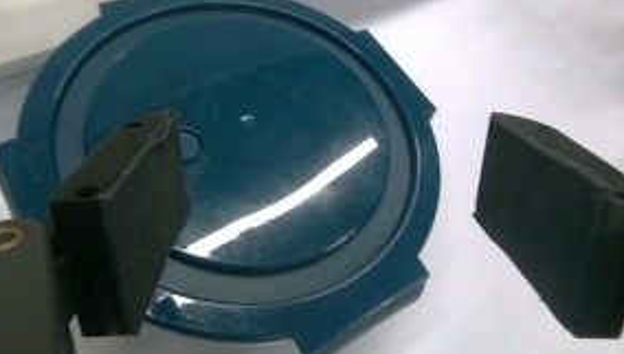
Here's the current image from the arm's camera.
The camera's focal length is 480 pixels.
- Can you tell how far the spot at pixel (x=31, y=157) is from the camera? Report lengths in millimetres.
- Its depth is about 135 millimetres.
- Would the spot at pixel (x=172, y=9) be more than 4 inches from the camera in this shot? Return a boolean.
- true
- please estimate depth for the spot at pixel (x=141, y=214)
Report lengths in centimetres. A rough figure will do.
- 8 centimetres from the camera.
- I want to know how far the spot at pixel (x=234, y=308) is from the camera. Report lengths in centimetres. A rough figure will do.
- It's about 13 centimetres away.
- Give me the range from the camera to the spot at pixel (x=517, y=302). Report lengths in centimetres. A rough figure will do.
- 24 centimetres or so.
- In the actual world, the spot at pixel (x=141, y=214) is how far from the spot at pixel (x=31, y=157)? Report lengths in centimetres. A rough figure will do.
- They're about 7 centimetres apart.
